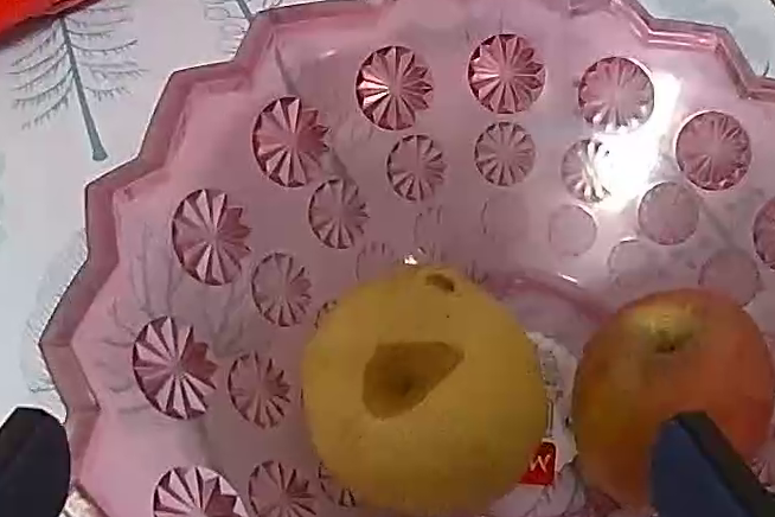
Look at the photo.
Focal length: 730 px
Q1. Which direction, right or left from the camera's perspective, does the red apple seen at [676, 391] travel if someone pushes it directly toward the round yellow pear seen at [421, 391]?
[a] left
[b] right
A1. a

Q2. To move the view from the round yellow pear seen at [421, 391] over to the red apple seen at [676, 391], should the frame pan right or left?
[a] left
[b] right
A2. b

